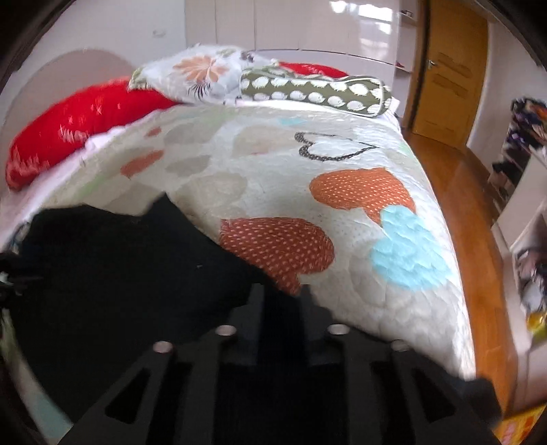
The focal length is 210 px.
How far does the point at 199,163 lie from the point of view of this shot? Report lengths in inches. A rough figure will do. 10 in
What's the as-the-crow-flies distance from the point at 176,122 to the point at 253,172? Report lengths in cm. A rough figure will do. 31 cm
